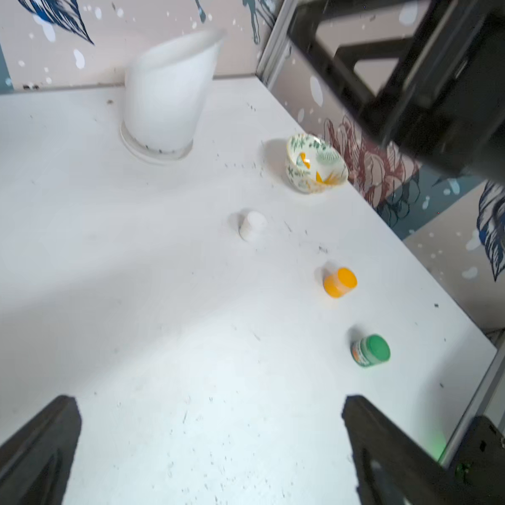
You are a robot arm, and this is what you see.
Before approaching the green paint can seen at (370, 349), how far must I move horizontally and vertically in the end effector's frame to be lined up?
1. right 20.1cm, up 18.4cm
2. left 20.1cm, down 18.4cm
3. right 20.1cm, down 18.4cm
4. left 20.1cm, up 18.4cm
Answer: 3. right 20.1cm, down 18.4cm
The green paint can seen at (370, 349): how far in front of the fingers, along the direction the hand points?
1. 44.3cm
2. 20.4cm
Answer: 2. 20.4cm
